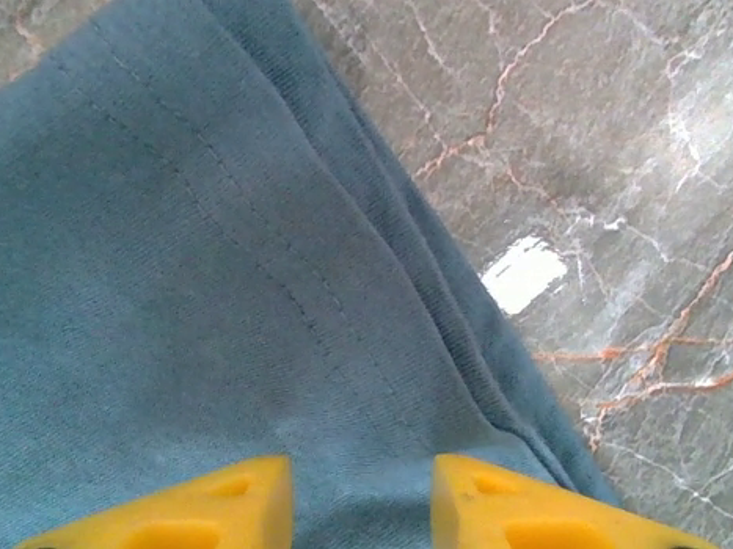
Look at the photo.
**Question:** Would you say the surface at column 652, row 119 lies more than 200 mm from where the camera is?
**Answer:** No.

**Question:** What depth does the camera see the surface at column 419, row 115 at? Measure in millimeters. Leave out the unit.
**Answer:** 99

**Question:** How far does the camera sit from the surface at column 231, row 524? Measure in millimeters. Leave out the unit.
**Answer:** 70

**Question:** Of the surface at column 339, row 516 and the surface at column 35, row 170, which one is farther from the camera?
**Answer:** surface at column 339, row 516

